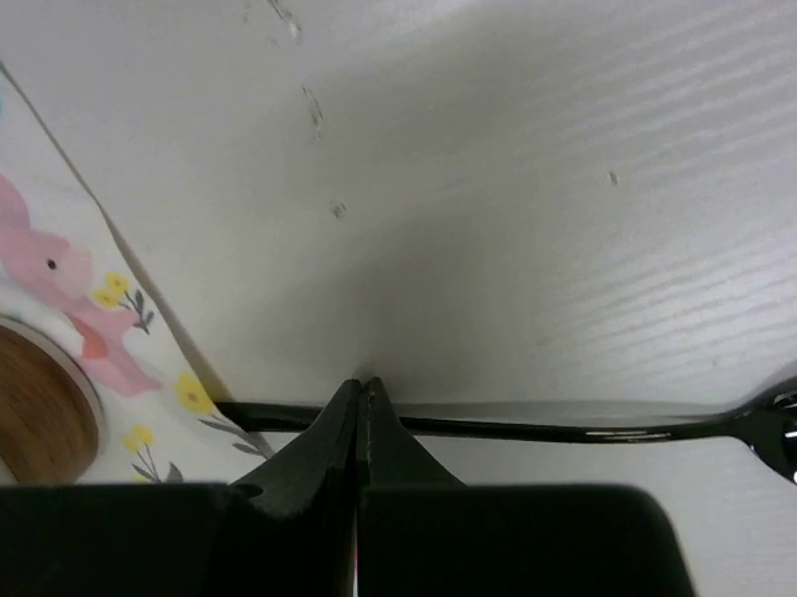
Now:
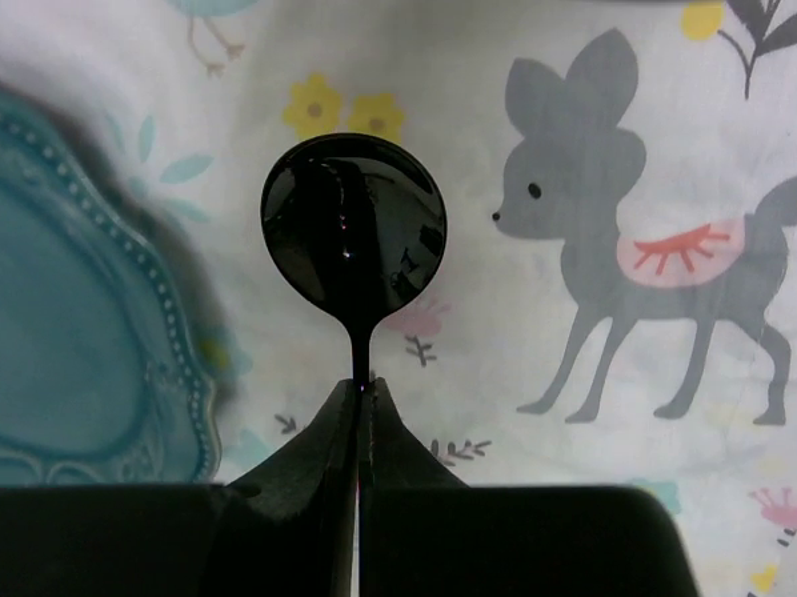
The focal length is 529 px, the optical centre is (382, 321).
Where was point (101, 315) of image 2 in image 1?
out of view
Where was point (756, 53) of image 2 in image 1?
hidden
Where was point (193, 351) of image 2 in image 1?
out of view
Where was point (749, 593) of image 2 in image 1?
out of view
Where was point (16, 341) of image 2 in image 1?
out of view
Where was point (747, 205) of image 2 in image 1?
hidden
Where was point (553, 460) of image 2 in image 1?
out of view
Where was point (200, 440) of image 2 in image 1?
out of view
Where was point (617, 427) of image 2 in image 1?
out of view
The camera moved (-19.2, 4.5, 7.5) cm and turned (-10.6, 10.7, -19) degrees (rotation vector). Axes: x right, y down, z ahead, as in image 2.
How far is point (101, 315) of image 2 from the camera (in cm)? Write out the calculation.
Match in image 1: out of view, so can't triangulate
Estimated depth ≈ 17.2 cm
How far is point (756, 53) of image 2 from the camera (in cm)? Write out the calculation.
Match in image 1: hidden, so can't triangulate
Estimated depth ≈ 10.0 cm
